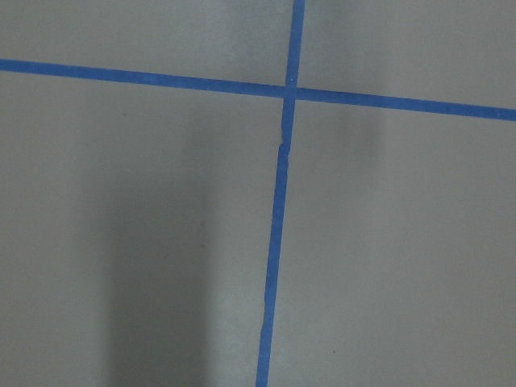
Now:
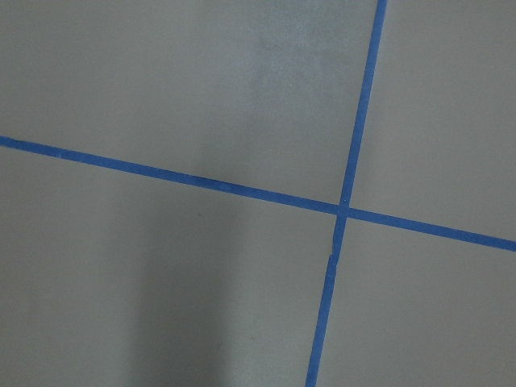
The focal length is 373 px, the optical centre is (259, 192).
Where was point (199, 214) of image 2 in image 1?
[127, 113]
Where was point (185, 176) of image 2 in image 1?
[106, 71]
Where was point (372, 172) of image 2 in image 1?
[321, 44]
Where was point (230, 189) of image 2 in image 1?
[159, 82]
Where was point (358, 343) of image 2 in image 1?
[319, 236]
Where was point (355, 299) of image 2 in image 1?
[313, 189]
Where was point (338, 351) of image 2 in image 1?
[298, 248]
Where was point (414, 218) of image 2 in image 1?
[372, 92]
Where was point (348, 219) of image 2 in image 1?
[297, 102]
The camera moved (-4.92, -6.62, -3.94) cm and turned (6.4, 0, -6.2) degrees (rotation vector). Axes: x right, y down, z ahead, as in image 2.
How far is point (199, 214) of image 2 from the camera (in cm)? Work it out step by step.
In image 1: (127, 113)
Lens distortion: small
Corrected for the turn = (127, 113) rotated by (-6.4, 0, 6.2) degrees = (136, 142)
Disparity in y = 142 − 214 = -72 px
Pixels from centre = 142 − 192 = -50 px
Depth = (focal length × move down − pixels from centre × move ahead) / disparity = (373 × (-6.62) − (-50) × (-3.94)) / (-72) = (-2469.26 − 197) / (-72) = -2666.26 / (-72) = 37.0 cm
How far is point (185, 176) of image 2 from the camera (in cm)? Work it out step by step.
In image 1: (106, 71)
Lens distortion: small
Corrected for the turn = (106, 71) rotated by (-6.4, 0, 6.2) degrees = (122, 100)
Disparity in y = 100 − 176 = -76 px
Pixels from centre = 100 − 192 = -92 px
Depth = (focal length × move down − pixels from centre × move ahead) / disparity = (373 × (-6.62) − (-92) × (-3.94)) / (-76) = (-2469.26 − 362.48) / (-76) = -2831.74 / (-76) = 37.3 cm
